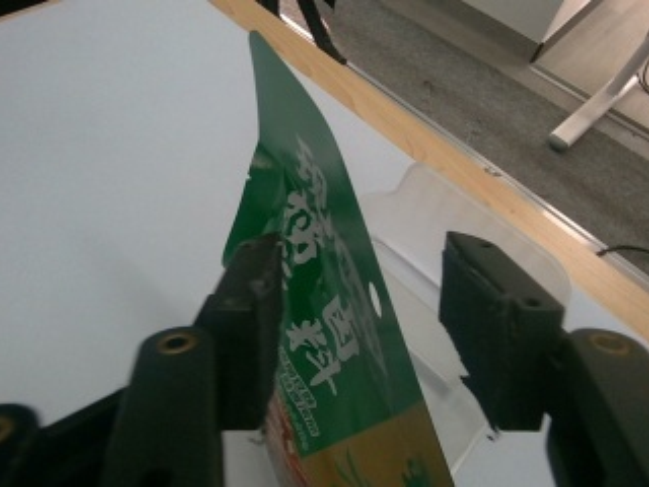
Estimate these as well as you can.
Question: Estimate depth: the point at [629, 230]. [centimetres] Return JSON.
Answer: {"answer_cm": 122.0}

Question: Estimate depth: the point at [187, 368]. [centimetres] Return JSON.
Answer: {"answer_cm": 6.1}

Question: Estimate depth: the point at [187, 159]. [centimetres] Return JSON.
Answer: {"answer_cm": 38.9}

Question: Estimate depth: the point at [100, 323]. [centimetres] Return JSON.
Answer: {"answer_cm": 31.0}

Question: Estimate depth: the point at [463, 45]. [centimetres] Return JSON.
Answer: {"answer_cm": 153.5}

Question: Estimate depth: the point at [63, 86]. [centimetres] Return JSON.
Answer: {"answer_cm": 41.9}

